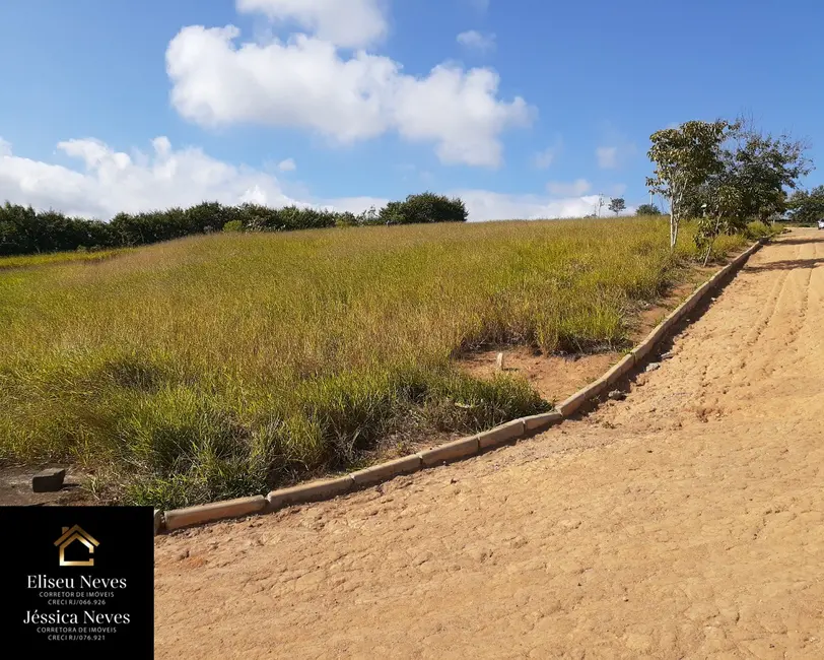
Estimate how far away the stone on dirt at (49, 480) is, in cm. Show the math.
Opposite edges: (31, 480), (64, 480)
True span ~ 25.6 cm
Span in the image = 64 - 31 = 33 px
Focal length ~ 600 px
Distance = focal length * true span / span in the image = 600 * 25.6 / 33 = 465.5 cm
